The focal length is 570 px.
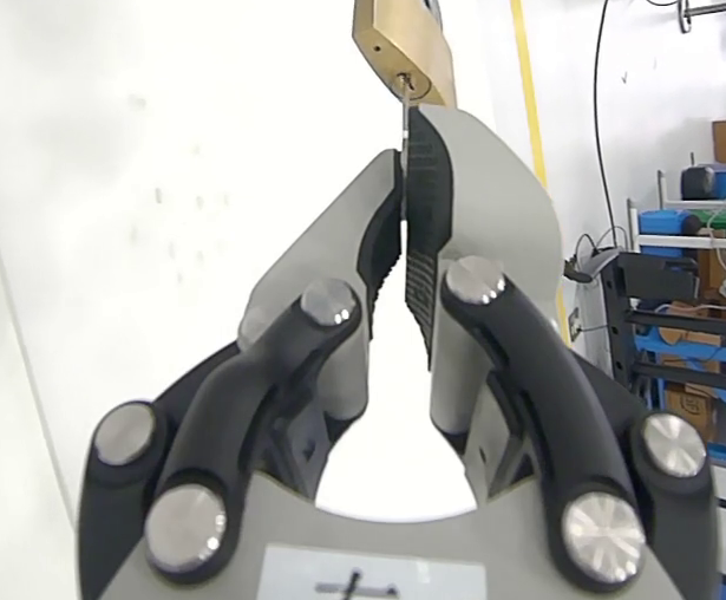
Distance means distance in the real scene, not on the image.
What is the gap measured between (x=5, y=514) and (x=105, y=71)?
208 mm

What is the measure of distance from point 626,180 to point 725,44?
255.6cm

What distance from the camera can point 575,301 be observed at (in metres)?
2.274

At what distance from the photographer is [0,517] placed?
27.2cm

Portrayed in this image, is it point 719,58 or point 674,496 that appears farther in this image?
point 719,58

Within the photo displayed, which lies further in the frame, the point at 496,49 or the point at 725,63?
the point at 725,63

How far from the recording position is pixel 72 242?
26.6 cm

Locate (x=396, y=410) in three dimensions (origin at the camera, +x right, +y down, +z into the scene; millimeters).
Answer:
(26, 79, 457)

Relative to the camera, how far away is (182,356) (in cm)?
32.0

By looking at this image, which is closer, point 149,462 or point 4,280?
point 149,462

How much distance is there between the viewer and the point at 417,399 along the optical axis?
47.3 cm

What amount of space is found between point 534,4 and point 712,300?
1500 millimetres

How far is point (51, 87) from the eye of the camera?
0.242 metres

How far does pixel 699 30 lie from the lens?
135.34 inches

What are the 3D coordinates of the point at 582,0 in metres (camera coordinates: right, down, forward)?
(0.946, -1.241, 2.128)

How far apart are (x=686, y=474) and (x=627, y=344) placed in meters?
2.362

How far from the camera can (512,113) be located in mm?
1822
